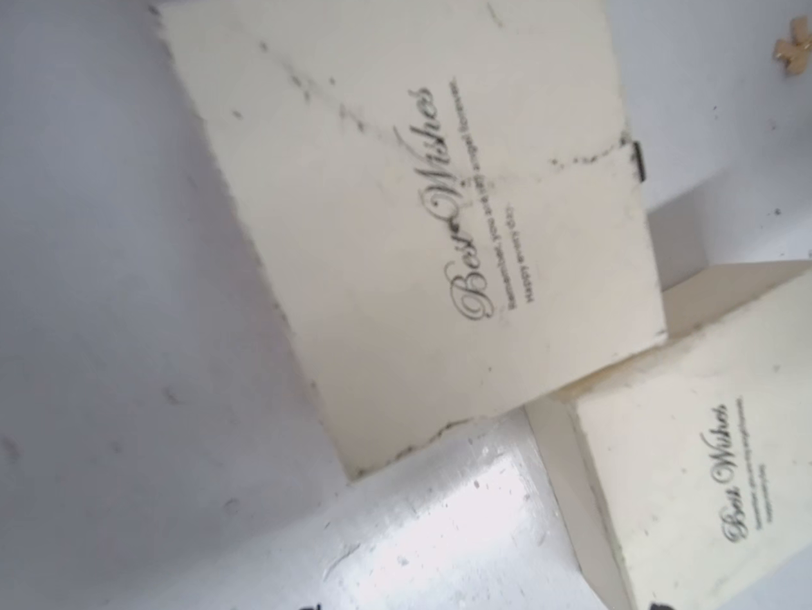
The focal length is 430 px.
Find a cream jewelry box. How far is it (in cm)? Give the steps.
Pixel: (406, 96)
Endpoints: (252, 245), (621, 92)
Span in the image = √((621 − 252)² + (245 − 92)²) = 399 px
Real span ≈ 8.5 cm
Depth = focal length × real span / span in the image = 430 × 8.5 / 399 = 9.2 cm
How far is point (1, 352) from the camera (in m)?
0.097
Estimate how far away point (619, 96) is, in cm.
9.7
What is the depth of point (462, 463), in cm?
13.7
